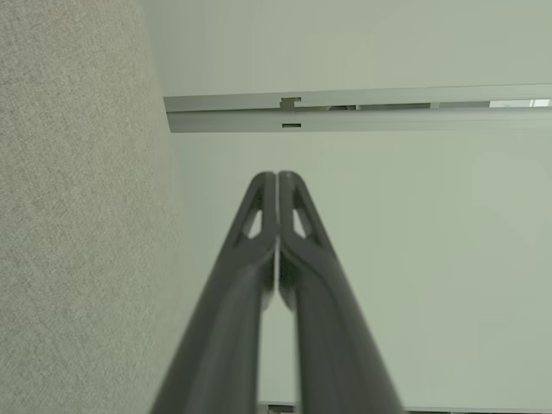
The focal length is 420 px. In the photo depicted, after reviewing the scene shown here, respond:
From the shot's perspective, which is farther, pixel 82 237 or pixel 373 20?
pixel 373 20

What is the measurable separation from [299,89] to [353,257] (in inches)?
15.46

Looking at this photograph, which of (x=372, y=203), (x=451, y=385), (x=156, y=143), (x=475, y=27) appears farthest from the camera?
(x=451, y=385)

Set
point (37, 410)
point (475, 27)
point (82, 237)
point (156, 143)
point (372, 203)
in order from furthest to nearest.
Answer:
point (372, 203), point (475, 27), point (156, 143), point (82, 237), point (37, 410)

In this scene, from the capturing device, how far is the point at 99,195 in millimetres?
290

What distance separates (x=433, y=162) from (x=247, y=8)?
432mm

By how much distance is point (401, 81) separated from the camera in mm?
683

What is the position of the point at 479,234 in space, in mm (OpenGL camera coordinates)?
(407, -53, -844)

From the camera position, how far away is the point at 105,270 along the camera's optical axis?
0.300 metres

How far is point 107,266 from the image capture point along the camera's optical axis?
30.2cm

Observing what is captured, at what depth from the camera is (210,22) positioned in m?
0.635

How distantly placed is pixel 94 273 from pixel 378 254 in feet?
2.303

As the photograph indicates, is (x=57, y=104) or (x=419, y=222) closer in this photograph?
(x=57, y=104)

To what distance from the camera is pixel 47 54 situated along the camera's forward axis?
0.225m

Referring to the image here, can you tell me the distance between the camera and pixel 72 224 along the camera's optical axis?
25.7 cm

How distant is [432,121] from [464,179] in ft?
0.452

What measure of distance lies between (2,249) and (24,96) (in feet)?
0.262

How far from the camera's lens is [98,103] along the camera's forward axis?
0.285 m

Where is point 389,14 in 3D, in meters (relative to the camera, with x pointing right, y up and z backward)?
(0.178, 0.300, -0.619)

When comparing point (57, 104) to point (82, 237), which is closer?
point (57, 104)

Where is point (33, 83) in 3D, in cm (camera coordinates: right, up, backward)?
(-13.2, 6.7, -21.4)

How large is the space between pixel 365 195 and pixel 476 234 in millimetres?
240

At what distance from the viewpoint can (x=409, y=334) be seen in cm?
102.5
